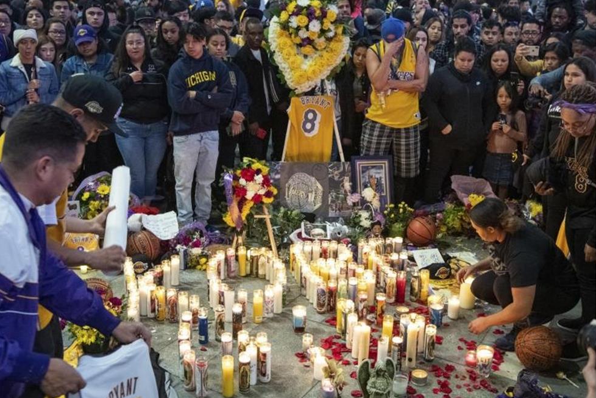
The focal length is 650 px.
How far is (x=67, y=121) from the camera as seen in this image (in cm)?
240

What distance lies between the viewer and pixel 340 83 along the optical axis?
6.67 metres

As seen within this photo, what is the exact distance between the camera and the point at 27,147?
2324 mm

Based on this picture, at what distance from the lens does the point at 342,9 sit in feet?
27.2

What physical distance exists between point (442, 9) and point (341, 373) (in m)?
12.9

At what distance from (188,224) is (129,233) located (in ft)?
2.18

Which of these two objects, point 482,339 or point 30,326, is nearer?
point 30,326

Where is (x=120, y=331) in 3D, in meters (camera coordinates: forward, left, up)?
(2.87, 0.78, -0.59)

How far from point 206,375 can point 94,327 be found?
1002 millimetres

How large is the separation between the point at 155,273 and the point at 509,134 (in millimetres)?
3637

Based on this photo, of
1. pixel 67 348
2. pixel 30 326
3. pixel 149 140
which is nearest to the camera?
pixel 30 326

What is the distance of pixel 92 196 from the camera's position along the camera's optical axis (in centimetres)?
567

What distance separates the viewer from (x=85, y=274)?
5.22m

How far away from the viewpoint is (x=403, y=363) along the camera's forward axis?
4.10 m

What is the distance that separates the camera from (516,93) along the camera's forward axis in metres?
6.31

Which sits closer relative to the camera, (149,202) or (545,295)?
(545,295)

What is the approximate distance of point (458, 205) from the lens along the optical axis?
635 centimetres

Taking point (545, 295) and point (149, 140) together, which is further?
point (149, 140)

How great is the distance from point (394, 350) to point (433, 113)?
3.05 metres

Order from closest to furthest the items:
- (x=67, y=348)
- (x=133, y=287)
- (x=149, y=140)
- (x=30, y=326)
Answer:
(x=30, y=326)
(x=67, y=348)
(x=133, y=287)
(x=149, y=140)

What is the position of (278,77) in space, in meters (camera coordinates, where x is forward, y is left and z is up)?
(6.49, 0.20, 1.21)

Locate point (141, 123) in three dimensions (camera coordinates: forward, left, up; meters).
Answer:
(6.05, 1.46, 0.70)

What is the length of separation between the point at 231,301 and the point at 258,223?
4.55ft
